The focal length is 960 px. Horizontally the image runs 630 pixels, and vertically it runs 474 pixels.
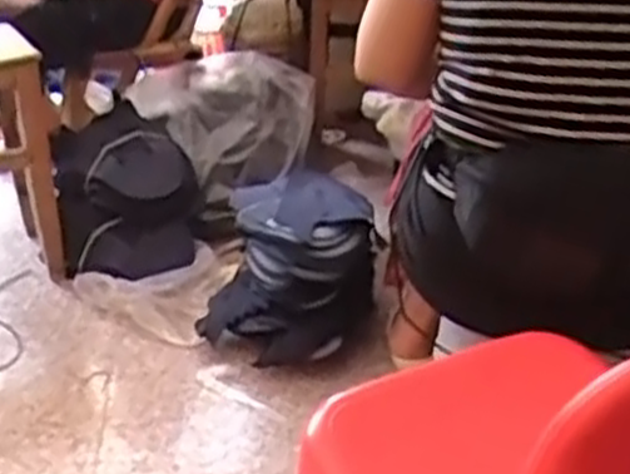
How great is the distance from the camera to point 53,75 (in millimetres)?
2198

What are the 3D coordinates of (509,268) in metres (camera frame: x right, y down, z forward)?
(0.212, 0.035, 1.056)

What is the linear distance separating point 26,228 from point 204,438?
684 mm

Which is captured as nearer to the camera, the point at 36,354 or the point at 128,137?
the point at 36,354

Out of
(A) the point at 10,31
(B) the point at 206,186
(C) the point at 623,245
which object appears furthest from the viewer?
(B) the point at 206,186

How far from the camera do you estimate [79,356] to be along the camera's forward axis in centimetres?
152.2

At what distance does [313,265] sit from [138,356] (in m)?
0.324

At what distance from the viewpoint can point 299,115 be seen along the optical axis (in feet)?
6.575

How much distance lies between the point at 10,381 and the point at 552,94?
917 mm

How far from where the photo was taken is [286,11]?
2.314m

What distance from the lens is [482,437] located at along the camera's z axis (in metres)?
0.907

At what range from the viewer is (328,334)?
4.846ft

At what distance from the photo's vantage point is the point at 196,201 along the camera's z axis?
1.769 metres

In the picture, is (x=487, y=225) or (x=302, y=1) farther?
(x=302, y=1)

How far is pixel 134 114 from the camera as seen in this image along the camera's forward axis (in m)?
1.958

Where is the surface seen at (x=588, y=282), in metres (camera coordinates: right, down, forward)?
(0.290, 0.049, 1.028)

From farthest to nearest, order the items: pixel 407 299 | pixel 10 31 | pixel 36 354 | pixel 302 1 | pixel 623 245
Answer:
pixel 302 1, pixel 10 31, pixel 36 354, pixel 407 299, pixel 623 245

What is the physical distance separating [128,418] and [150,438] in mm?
54

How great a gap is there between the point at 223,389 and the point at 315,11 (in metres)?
1.123

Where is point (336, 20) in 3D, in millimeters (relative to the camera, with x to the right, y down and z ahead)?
(49, -501, 2248)

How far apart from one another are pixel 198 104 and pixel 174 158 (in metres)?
0.129

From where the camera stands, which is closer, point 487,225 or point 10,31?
point 487,225

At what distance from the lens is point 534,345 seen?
92.2 centimetres
